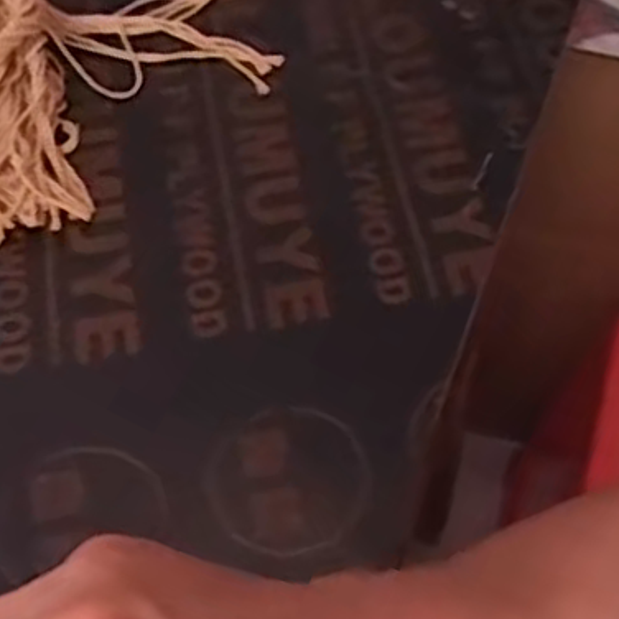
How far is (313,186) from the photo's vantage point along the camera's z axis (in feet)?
1.534

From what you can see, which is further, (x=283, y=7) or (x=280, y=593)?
(x=283, y=7)

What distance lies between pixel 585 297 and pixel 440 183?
1.641 ft

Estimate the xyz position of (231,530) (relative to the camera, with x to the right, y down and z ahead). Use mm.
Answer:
(-30, 86, 382)

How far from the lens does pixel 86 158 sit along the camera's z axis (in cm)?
48.5

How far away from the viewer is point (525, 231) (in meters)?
0.867

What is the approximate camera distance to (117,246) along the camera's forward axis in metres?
0.454

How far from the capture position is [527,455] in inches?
47.94

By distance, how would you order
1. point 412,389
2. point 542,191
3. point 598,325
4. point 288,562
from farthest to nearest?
point 598,325 > point 542,191 > point 412,389 > point 288,562

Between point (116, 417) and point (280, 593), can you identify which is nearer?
point (280, 593)

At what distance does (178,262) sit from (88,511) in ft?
0.398

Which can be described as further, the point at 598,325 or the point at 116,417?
the point at 598,325

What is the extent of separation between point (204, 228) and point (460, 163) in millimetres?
125

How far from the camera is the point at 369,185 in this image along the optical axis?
0.469 m

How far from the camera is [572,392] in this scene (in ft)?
3.355

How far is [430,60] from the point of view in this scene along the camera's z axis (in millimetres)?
502

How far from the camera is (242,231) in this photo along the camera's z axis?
45.5cm

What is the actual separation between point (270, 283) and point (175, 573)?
20.3 centimetres

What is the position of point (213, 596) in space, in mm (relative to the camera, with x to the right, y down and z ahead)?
(-24, 73, 251)

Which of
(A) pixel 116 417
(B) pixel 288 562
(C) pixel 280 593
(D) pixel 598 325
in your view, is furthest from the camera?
(D) pixel 598 325

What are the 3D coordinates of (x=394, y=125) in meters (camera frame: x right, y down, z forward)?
(0.042, -0.091, 0.485)

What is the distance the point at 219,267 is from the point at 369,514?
13.5 cm

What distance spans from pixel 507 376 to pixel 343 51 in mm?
580
